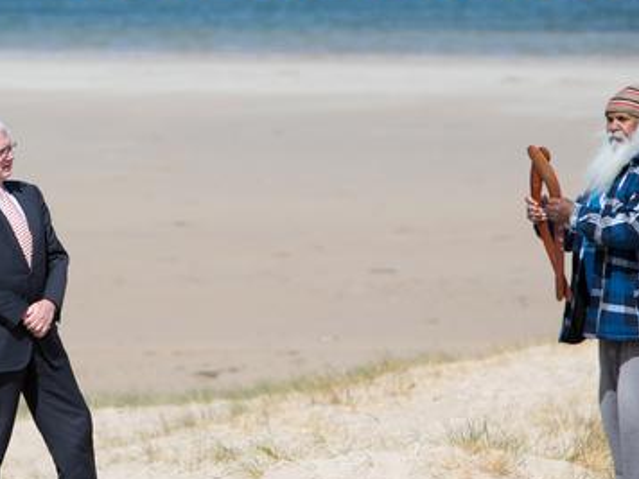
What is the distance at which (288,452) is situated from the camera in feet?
55.0

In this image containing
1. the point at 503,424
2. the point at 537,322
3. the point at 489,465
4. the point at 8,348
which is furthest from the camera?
the point at 537,322

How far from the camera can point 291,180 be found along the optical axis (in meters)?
41.7

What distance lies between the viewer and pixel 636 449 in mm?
12579

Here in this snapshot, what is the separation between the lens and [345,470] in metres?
15.1

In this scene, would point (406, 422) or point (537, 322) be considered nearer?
point (406, 422)

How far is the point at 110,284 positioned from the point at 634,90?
61.7 feet

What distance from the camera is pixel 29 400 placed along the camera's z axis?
12.9 meters

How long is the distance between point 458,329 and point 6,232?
15.3 meters

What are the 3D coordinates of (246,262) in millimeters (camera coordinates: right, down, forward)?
(-699, 224, 32583)

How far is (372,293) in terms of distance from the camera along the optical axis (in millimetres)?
30243

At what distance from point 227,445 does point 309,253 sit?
1550cm

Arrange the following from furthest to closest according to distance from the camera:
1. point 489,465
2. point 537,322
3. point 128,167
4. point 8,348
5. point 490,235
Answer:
point 128,167 → point 490,235 → point 537,322 → point 489,465 → point 8,348

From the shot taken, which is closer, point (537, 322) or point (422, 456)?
point (422, 456)

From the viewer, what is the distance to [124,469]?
56.7 ft

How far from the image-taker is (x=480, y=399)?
19.9 m

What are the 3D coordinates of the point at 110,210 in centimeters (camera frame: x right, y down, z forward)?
(-230, -32, 3725)

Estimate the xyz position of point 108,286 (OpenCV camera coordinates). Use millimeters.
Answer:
(-1911, 423, 30693)

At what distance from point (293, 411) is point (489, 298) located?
10.2 meters

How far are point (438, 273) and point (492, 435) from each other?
14743 mm

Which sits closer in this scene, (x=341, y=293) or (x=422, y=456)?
(x=422, y=456)

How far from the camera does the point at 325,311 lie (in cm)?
2896

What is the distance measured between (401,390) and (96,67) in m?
58.6
